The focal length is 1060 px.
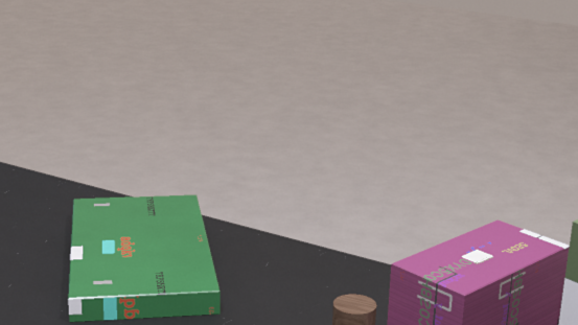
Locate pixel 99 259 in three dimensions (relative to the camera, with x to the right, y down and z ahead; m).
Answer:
(-0.159, 0.081, 0.890)

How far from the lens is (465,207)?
9.453 feet

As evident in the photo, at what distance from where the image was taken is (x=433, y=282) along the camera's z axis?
0.721m

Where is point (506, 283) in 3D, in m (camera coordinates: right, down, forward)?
(0.151, 0.084, 0.736)

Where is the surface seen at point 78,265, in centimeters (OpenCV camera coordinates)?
(-17.4, 8.6, 87.7)

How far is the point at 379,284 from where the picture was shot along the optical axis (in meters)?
0.908

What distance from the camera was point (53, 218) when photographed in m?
1.023

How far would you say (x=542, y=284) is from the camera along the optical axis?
77.2 cm

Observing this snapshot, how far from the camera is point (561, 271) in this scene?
0.786m

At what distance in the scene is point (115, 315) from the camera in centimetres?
83.3

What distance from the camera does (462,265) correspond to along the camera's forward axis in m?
0.745

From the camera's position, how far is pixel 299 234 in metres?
2.676
